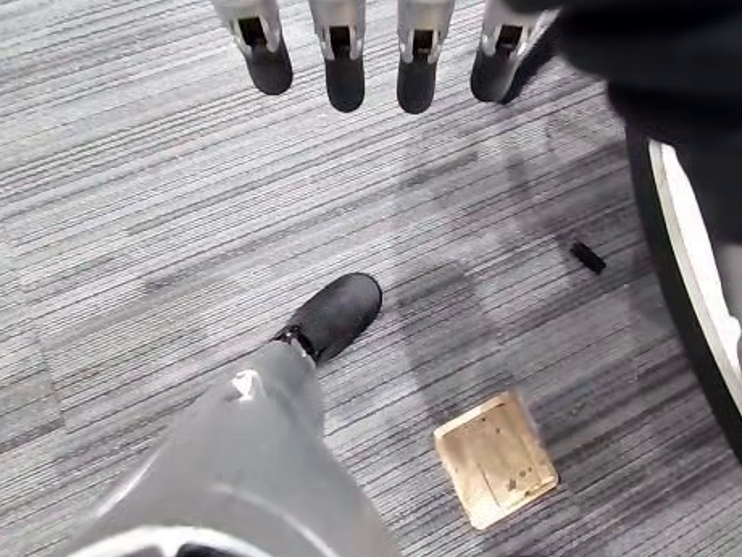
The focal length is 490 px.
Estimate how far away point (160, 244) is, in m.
0.54
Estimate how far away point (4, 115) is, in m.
0.55
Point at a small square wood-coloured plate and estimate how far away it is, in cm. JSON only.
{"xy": [491, 452], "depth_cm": 52.9}
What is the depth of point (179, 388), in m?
0.52
